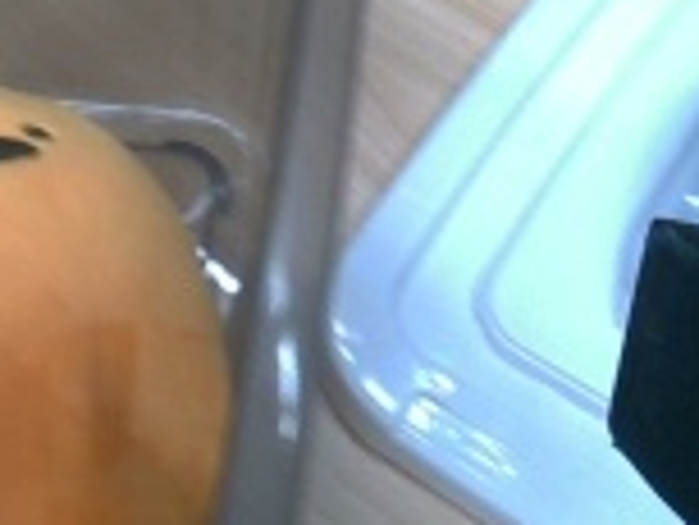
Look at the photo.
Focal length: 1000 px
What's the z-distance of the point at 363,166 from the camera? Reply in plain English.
The depth is 31.1 cm.

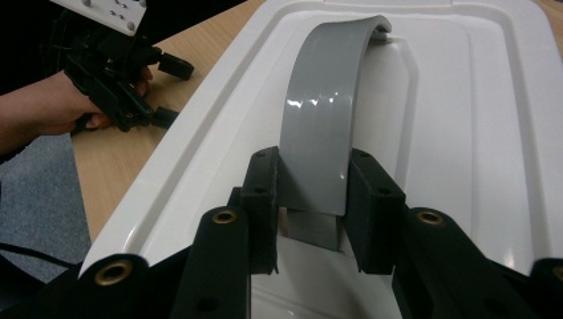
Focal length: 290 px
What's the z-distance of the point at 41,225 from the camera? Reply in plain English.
The depth is 108.5 cm.

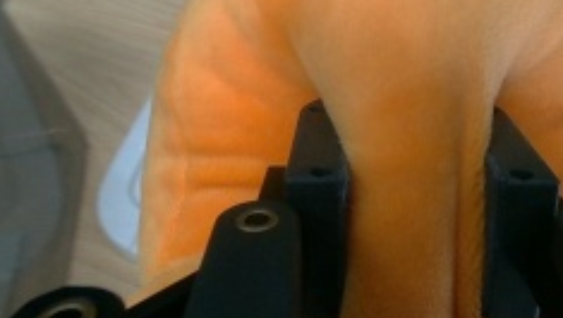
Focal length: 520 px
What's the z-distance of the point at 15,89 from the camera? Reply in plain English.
The depth is 29.0 cm.

